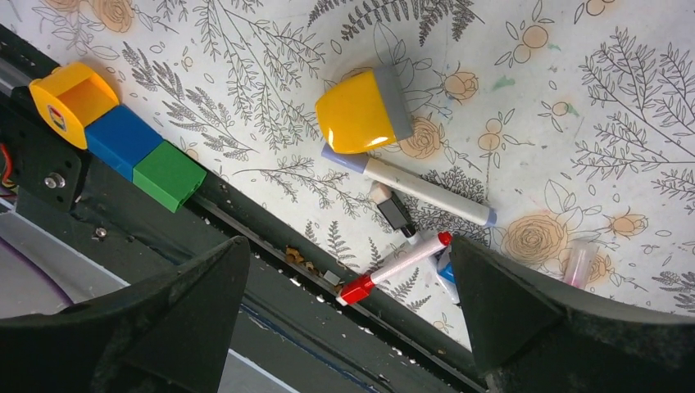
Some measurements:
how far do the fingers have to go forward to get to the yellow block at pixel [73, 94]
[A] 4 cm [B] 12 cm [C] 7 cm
B
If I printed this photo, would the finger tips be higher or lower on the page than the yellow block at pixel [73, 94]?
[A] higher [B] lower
B
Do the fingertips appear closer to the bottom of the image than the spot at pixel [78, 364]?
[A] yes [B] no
B
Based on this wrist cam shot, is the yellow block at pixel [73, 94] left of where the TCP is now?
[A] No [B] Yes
B
